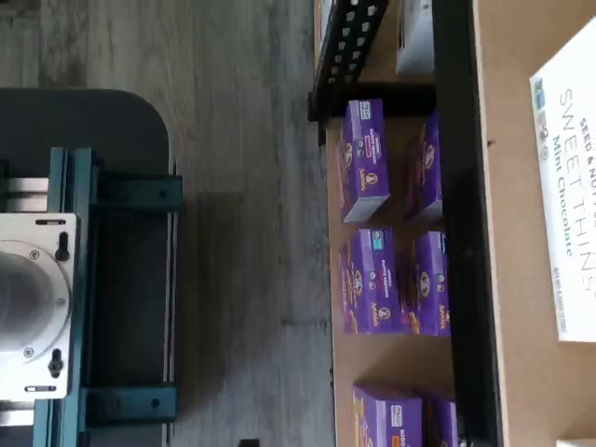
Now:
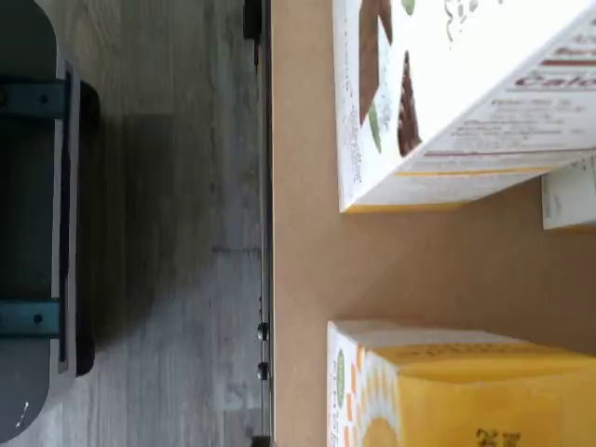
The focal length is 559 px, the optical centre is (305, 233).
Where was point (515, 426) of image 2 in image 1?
out of view
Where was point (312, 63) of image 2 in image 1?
[524, 208]
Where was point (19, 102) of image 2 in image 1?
[138, 197]
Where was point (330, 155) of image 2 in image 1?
[545, 289]
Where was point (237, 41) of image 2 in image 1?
[302, 123]
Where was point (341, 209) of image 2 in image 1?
[558, 340]
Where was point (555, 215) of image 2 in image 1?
out of view
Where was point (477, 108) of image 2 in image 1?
out of view
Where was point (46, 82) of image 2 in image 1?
[162, 178]
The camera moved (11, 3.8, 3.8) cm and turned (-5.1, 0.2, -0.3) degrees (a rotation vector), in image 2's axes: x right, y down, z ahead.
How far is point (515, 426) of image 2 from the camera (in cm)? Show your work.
Same point in image 1: out of view, so can't triangulate
Depth: about 11.1 cm
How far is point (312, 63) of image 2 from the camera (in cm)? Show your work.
Same point in image 1: (524, 208)
Lens distortion: small
Corrected for the turn = (524, 208) rotated by (5.1, -0.2, 0.3) degrees = (524, 159)
Disparity in x = 524 - 312 = 212 px
Pixels from centre = 524 - 305 = 219 px
Depth = (focal length * move right - pixels from centre * move ahead) / disparity = (559 * 11 - 219 * 3.8) / 212 = (6149 - 832.2) / 212 = 5316.8 / 212 = 25.1 cm
